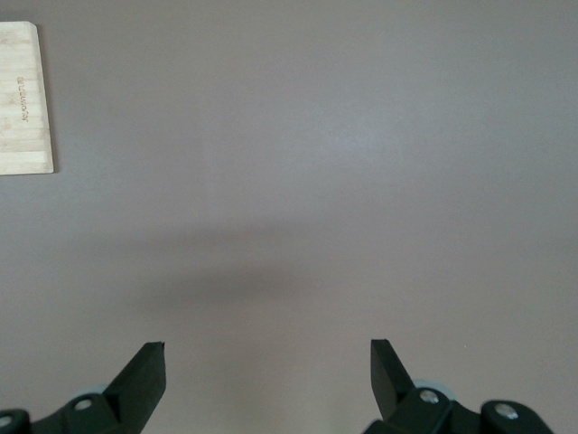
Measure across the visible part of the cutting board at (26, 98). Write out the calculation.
Physical size: about 23.9 cm
Edge pixels: (26, 22), (26, 173)
Size in pixels = 173 - 22 = 151 px
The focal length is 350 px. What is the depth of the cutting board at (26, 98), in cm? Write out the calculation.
Distance = focal length * physical size / size in pixels = 350 * 23.9 / 151 = 55.4 cm
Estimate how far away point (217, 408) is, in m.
0.634
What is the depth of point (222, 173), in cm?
58.4
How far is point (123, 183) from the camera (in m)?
0.589
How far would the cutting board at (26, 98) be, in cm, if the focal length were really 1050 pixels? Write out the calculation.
Distance = focal length * physical size / size in pixels = 1050 * 23.9 / 151 = 166.2 cm
